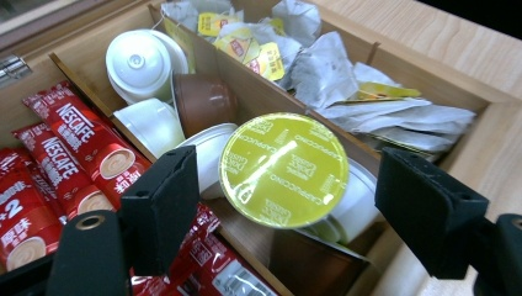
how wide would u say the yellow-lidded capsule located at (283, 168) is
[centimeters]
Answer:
A gripper closing on the yellow-lidded capsule located at (283, 168) needs an opening of about 5.2 cm.
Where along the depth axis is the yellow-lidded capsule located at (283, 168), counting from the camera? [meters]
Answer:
The depth of the yellow-lidded capsule located at (283, 168) is 0.107 m.
